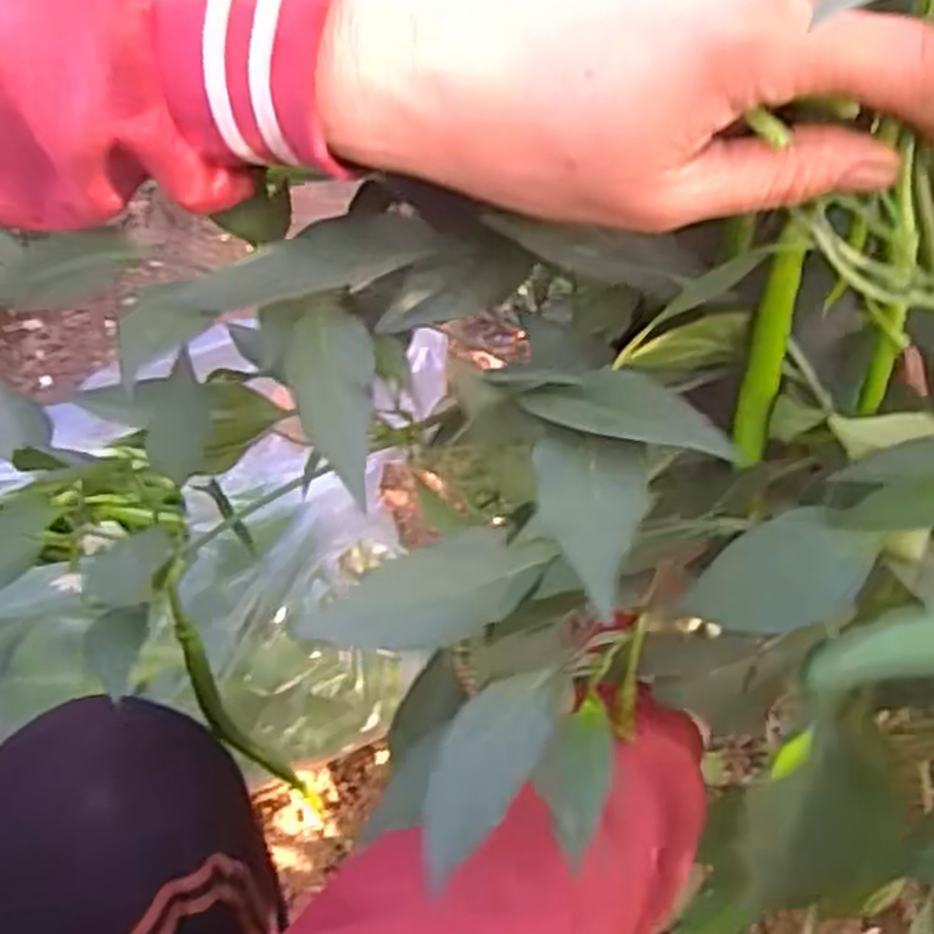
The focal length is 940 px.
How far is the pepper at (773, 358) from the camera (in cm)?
28.0
